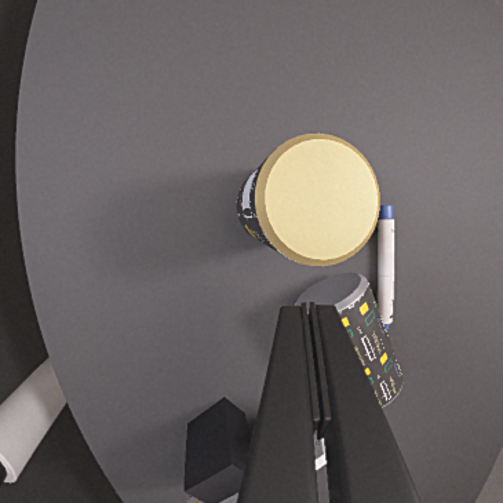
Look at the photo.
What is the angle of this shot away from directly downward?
Approx. 10 degrees
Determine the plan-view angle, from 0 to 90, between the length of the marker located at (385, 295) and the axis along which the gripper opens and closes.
Approx. 87 degrees
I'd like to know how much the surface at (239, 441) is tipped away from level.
Approx. 90 degrees
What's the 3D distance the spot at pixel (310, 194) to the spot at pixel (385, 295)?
Approx. 0.18 m
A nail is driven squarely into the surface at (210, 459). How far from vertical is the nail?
Approx. 90 degrees
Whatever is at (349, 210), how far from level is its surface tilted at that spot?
Approx. 0 degrees
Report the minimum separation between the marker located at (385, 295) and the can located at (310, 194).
Approx. 0.07 m
